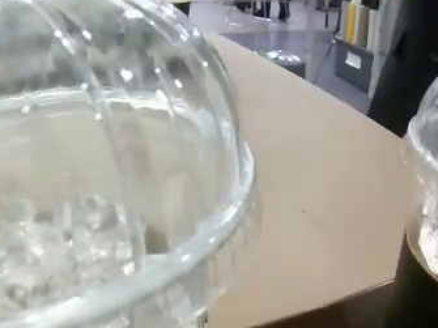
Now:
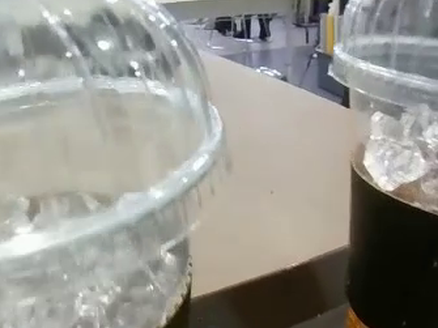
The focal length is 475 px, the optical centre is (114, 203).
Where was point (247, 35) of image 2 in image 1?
[266, 14]
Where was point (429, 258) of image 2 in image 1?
out of view
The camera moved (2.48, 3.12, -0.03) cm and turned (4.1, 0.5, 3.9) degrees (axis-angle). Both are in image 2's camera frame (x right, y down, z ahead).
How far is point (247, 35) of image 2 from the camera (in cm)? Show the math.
In image 1: (266, 14)
Lens distortion: too large to triangulate
Depth ≈ 548.5 cm
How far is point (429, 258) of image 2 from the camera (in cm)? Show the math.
In image 1: out of view, so can't triangulate
Depth ≈ 12.7 cm
